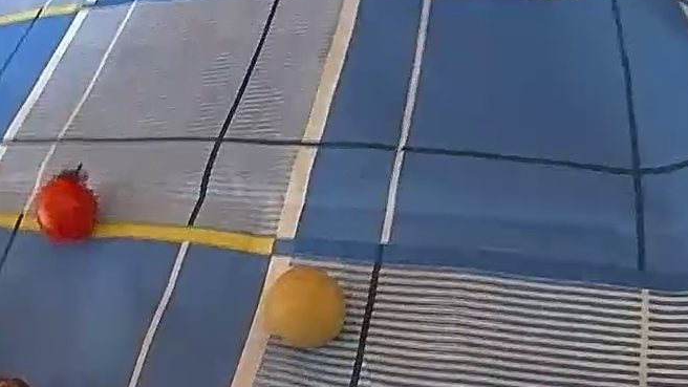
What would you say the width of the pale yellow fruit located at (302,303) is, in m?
Around 0.027 m.
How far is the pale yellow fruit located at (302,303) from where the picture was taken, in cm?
Around 21.1 cm.
